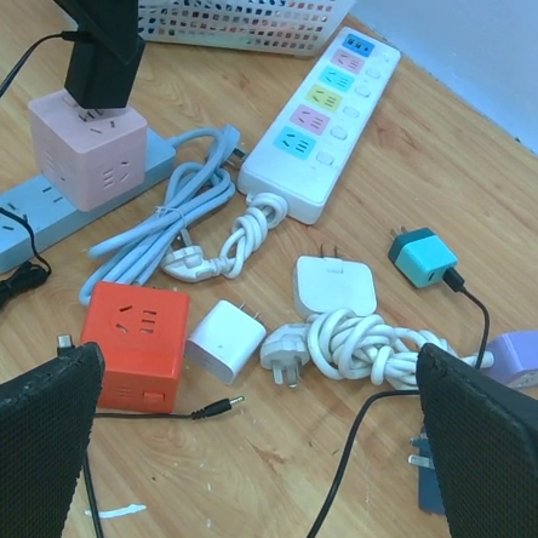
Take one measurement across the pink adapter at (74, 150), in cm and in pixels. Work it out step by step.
Real size ≈ 7.8 cm
Endpoints: (36, 156), (145, 140)
Size in pixels = √((145 - 36)² + (156 - 140)²) = 110 px
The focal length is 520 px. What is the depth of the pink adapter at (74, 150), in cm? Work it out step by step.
Distance from the camera = focal length · real size / size in pixels = 520 · 7.8 / 110 = 36.9 cm
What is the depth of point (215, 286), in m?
0.41
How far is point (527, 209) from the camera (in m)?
0.56
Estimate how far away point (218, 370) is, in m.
0.35
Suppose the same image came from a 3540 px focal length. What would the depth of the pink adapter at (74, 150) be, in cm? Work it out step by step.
Distance from the camera = focal length · real size / size in pixels = 3540 · 7.8 / 110 = 251.0 cm
